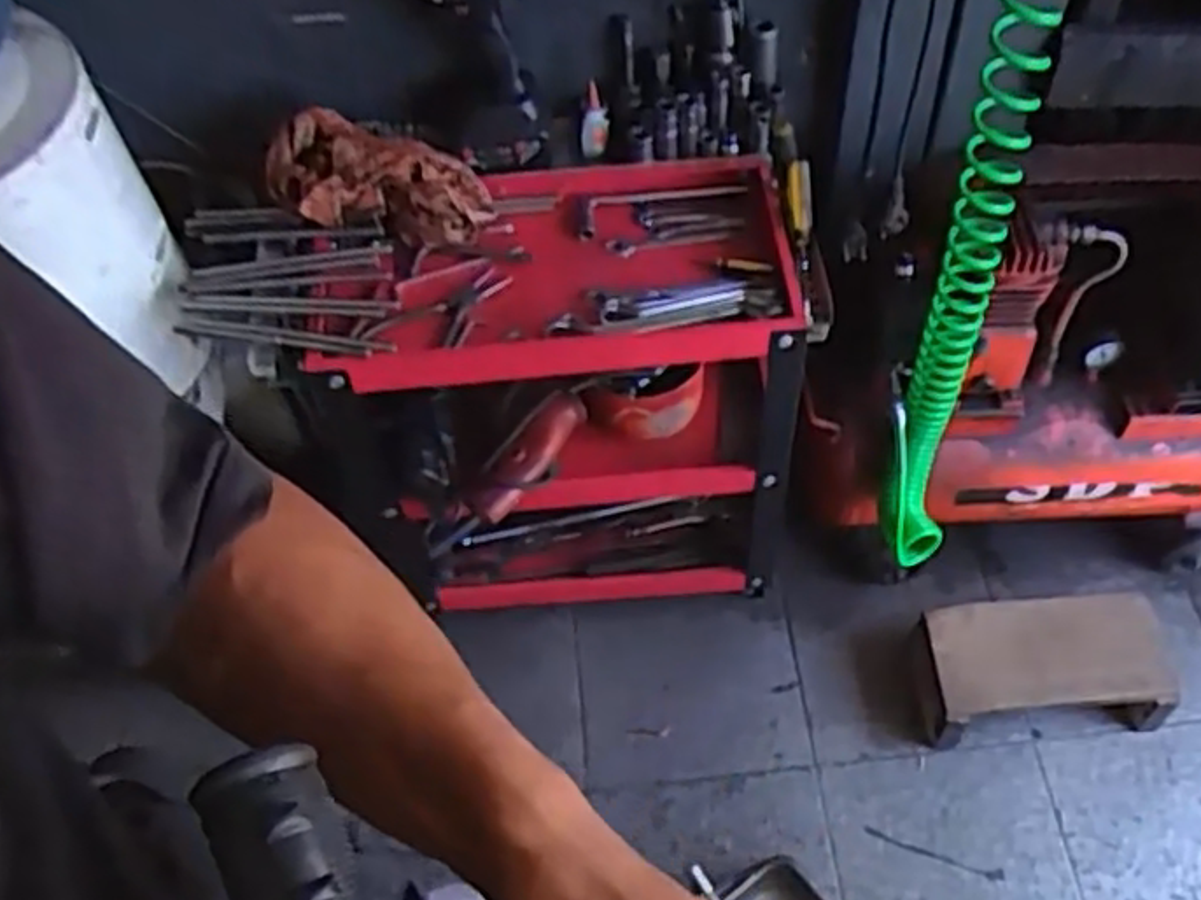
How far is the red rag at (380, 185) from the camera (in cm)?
112.7
